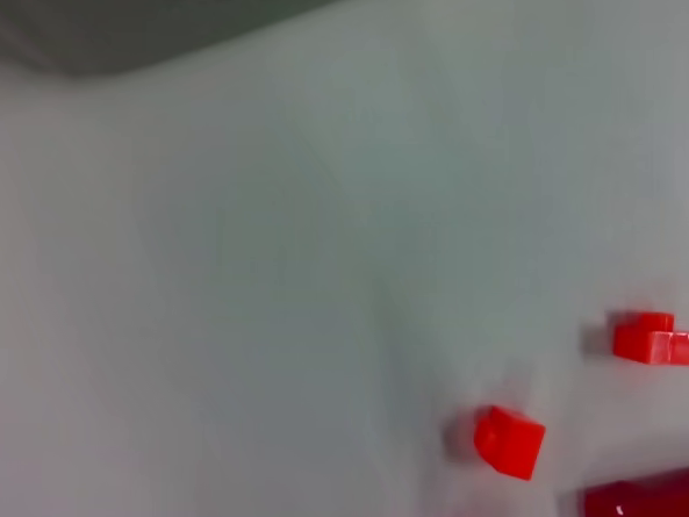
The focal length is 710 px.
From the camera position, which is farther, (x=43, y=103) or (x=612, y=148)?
(x=612, y=148)

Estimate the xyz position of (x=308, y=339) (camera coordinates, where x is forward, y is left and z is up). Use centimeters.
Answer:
(19.0, 1.0, -2.2)

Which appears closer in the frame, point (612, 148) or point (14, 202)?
point (14, 202)

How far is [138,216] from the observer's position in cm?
18.1

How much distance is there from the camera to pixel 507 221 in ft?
0.657

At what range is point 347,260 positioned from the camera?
0.629ft

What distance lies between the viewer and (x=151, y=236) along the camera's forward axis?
0.182 meters

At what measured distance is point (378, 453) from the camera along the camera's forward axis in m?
0.195

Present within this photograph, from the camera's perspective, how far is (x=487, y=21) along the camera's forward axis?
19.7 cm

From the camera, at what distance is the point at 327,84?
189 mm

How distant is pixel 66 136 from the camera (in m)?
0.177

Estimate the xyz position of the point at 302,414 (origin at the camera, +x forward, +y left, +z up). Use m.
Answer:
(0.191, 0.011, -0.042)

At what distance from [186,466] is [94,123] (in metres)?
0.091

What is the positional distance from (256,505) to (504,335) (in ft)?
0.272

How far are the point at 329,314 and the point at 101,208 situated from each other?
6.5cm

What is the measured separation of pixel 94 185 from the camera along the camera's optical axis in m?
0.179

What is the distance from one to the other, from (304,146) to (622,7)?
100mm

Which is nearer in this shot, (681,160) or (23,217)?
(23,217)

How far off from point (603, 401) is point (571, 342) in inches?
0.81

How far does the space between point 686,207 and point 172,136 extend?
14.8cm

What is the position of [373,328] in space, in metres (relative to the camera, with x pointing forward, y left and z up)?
(0.194, -0.008, -0.019)
